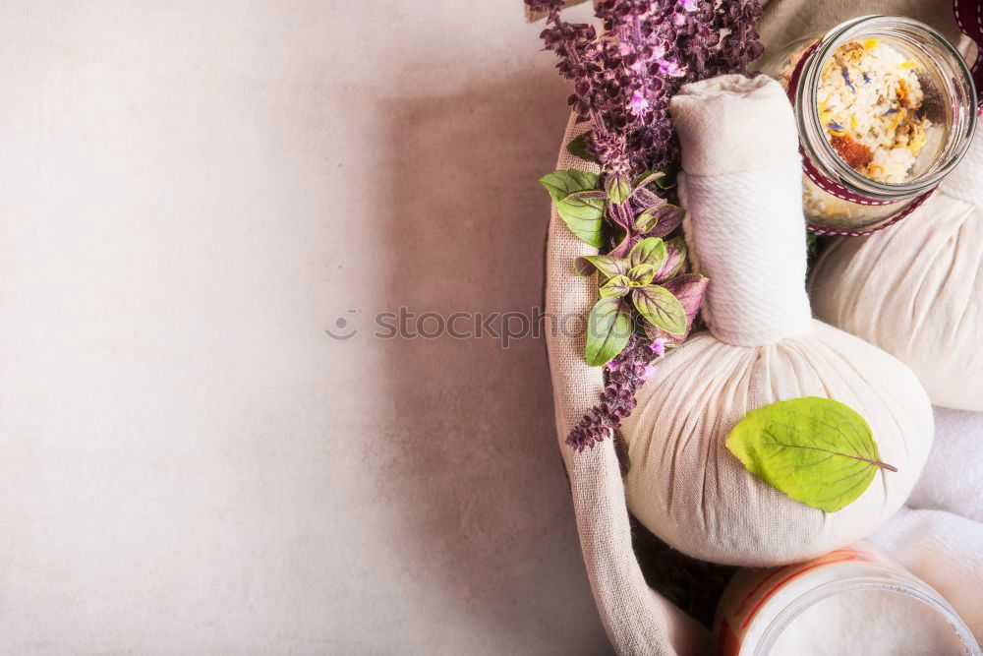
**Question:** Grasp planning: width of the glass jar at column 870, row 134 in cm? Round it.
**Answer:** 8

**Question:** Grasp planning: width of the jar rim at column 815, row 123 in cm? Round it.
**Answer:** 7

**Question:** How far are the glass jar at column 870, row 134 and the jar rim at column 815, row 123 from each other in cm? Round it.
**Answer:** 3

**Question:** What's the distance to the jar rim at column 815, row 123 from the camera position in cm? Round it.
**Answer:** 32

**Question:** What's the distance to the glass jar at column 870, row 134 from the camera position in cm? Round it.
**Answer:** 33

